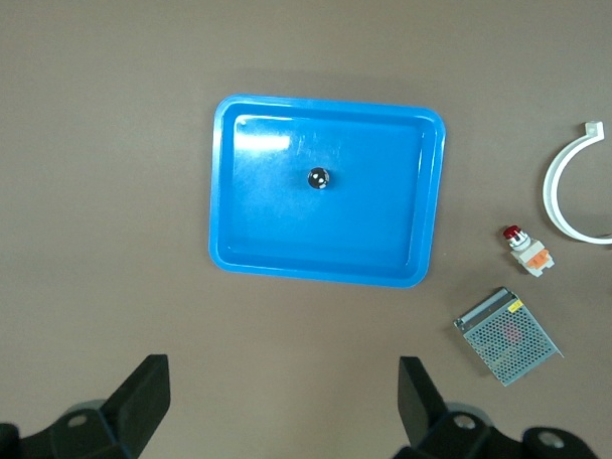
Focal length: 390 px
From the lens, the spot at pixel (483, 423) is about 106 millimetres away.
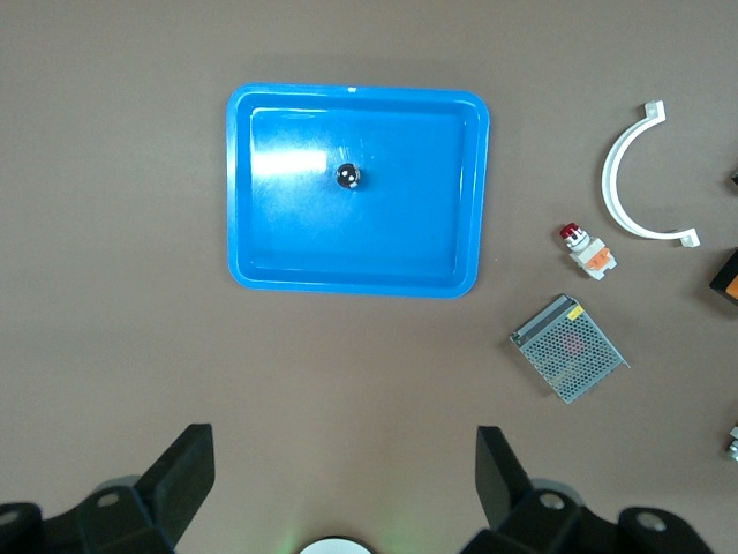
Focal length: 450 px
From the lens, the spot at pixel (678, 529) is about 94 millimetres away.
